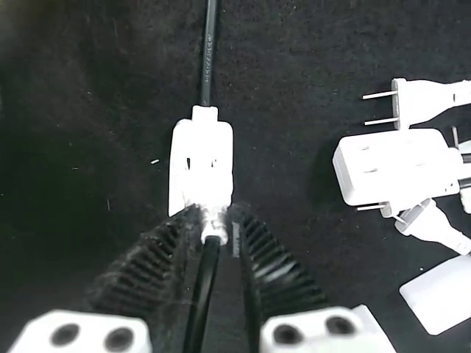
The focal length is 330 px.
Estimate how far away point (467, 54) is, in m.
0.157
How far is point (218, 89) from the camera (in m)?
0.159
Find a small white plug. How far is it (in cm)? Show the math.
Position in the image: (421, 99)
Opposite edges: (416, 80), (416, 123)
Size in the image = 123 - 80 = 43 px
True size: about 1.9 cm
Depth = focal length * true size / size in the image = 330 * 1.9 / 43 = 14.6 cm
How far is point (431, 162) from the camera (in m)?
0.151
